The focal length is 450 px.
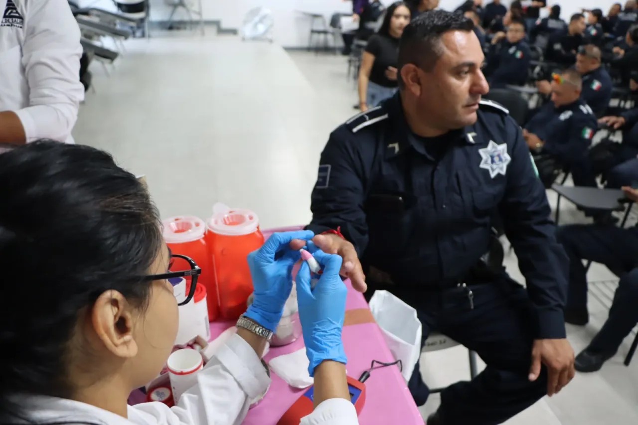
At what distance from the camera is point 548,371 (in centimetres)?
138

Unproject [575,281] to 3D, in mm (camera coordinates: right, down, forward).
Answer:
(1278, 345, 2232)

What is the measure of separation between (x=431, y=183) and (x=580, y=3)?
12174 mm

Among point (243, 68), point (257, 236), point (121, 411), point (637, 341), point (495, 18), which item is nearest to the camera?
point (121, 411)

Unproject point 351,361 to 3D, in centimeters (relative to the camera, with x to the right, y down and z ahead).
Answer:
(7, 33, 98)

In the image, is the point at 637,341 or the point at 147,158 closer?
the point at 637,341

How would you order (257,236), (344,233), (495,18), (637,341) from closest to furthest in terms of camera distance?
(257,236) → (344,233) → (637,341) → (495,18)

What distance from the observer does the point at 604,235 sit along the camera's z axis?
2.09 m

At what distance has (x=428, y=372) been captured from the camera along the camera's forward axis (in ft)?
6.46

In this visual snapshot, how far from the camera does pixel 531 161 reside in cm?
156

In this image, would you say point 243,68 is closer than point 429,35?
No

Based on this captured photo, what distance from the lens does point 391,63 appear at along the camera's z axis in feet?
12.2

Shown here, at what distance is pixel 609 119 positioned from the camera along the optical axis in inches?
148

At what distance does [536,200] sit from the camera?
4.98 ft

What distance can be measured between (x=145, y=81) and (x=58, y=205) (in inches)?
237

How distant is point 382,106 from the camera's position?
155 centimetres

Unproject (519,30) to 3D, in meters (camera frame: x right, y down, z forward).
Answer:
(2.57, -2.33, 5.73)

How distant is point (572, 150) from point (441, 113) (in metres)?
2.46

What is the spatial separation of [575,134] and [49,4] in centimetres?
343

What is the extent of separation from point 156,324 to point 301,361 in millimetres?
404

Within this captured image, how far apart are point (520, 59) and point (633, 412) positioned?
4.75m

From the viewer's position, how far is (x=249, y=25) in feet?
31.9

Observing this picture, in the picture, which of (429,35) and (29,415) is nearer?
(29,415)
